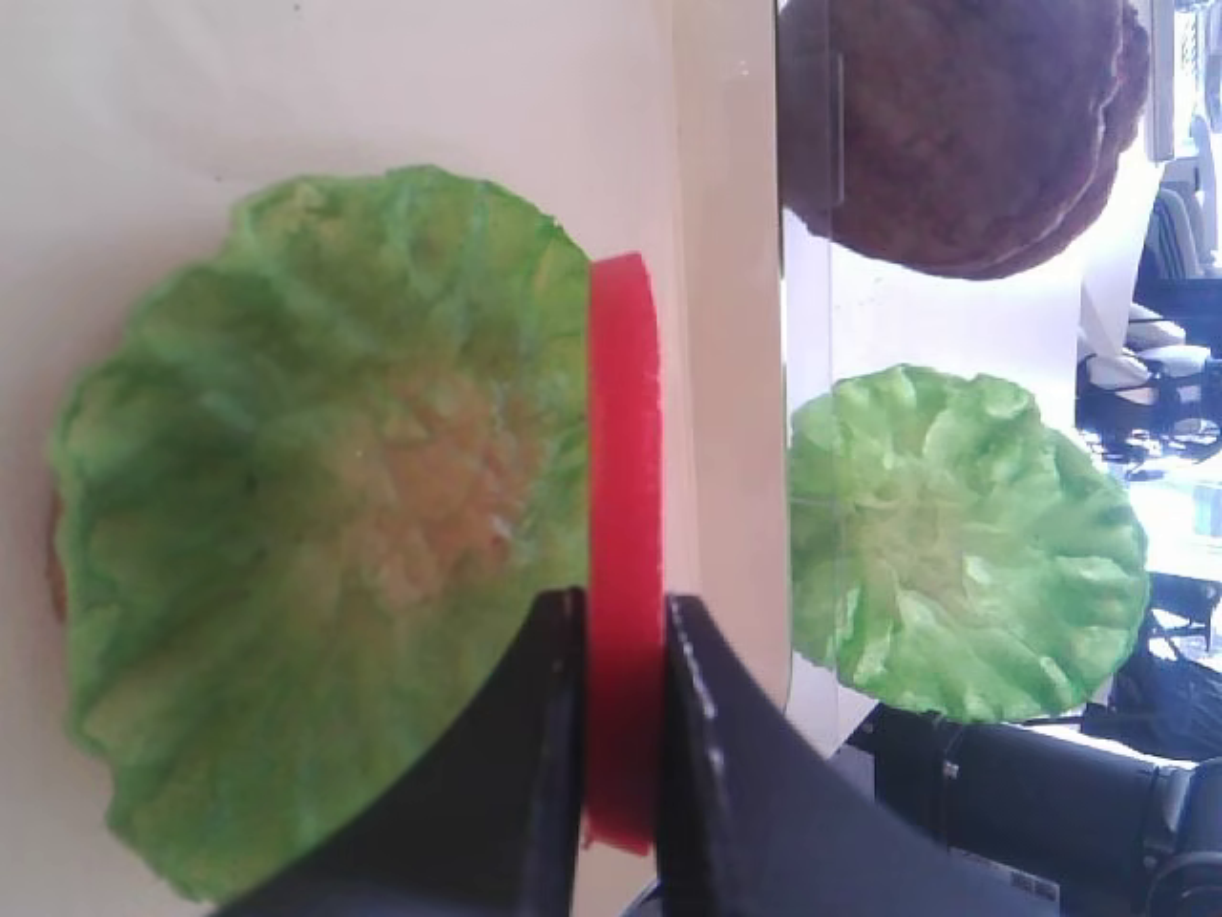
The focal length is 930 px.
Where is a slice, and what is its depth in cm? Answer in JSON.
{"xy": [625, 554], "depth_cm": 9.9}
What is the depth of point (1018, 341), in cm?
53.1
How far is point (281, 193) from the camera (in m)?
0.134
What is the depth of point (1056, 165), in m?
0.220
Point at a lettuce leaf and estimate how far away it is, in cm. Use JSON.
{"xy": [314, 516], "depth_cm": 14.4}
